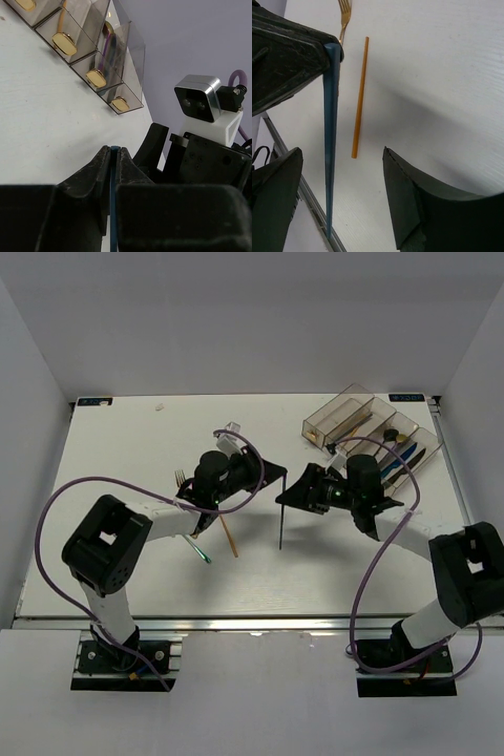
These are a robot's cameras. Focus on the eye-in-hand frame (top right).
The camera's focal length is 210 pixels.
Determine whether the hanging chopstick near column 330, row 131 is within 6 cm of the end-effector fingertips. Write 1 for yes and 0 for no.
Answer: 1
